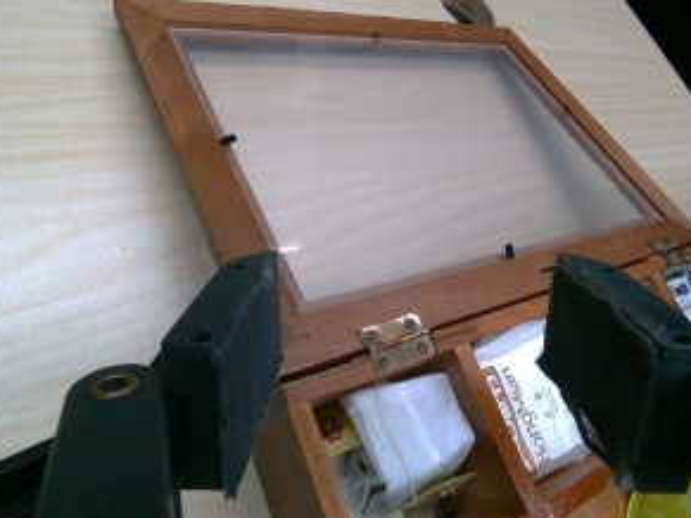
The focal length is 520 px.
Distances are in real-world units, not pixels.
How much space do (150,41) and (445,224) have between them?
16.1cm

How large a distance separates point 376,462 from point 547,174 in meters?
0.243

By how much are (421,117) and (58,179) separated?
0.191m

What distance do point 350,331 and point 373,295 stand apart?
18 mm

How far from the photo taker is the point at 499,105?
341 millimetres

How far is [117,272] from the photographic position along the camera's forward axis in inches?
7.65

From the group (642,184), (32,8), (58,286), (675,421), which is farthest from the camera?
(642,184)

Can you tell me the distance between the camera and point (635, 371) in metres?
0.070

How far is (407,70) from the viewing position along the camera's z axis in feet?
1.041

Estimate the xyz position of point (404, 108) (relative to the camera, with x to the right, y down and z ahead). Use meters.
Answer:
(0.035, -0.088, 0.300)

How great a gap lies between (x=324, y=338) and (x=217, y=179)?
0.235ft

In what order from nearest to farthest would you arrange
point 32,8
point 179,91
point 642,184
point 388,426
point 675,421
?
point 675,421
point 388,426
point 179,91
point 32,8
point 642,184

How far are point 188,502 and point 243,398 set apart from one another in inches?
4.49

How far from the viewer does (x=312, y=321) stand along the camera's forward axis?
0.535 ft

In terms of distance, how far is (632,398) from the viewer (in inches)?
2.79

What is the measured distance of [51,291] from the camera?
18.2 cm

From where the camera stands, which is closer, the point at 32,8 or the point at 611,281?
the point at 611,281

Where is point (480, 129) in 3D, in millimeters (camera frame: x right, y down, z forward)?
(85, -81, 320)

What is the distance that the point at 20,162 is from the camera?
199mm

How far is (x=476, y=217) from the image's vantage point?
0.927 feet

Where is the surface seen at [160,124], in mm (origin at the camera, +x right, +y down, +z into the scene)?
(-81, -59, 230)

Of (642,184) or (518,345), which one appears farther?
(642,184)
